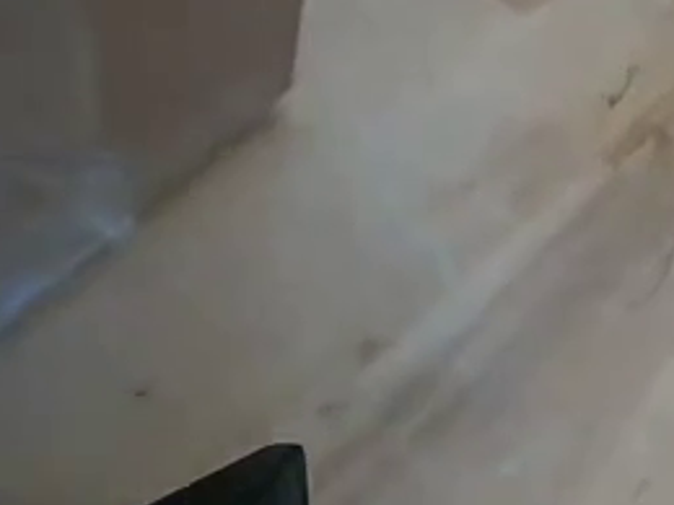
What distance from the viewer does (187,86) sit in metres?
0.16

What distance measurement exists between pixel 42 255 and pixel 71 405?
0.085 feet

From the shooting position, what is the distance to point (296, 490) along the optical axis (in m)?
0.10

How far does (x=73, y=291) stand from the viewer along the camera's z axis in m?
0.16

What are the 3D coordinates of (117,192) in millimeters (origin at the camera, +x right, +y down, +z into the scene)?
(-38, -10, 161)

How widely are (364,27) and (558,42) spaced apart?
0.06 meters

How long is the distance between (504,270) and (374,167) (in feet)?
0.12

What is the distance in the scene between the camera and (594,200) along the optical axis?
7.80 inches

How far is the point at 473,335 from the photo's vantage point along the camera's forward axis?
166mm

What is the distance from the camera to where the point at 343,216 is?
18.1cm

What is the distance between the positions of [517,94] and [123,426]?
13.1 cm

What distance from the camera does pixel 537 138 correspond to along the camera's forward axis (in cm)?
20.9

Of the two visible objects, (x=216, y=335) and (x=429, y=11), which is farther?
(x=429, y=11)

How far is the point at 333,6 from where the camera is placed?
227 millimetres

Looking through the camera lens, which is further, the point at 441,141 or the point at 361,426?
the point at 441,141

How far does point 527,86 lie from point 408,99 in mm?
35

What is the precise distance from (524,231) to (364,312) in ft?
0.15

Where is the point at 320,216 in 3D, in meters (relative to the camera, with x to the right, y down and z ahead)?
(-0.003, -0.007, 0.180)

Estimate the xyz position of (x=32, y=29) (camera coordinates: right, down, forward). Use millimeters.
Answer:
(-39, -29, 123)

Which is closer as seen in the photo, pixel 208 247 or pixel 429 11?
pixel 208 247

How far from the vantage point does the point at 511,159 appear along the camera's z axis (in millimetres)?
202
